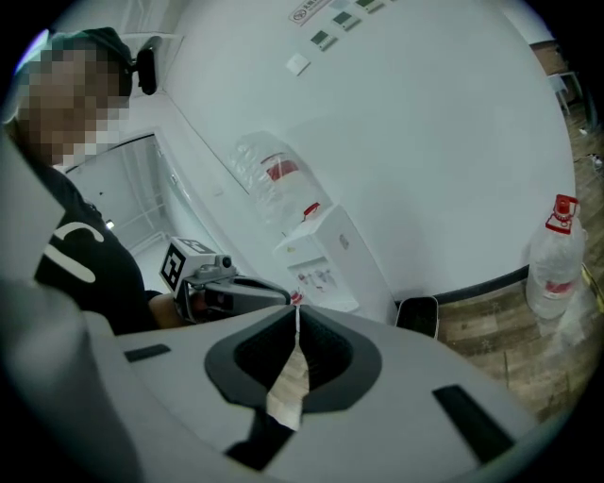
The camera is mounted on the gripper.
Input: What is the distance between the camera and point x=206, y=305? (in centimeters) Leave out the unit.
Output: 15.7
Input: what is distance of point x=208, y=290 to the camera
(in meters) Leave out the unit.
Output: 0.152
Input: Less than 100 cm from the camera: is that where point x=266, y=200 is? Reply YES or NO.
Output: YES
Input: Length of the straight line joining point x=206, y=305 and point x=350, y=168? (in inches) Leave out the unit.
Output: 26.2
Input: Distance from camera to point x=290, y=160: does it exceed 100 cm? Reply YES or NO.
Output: NO
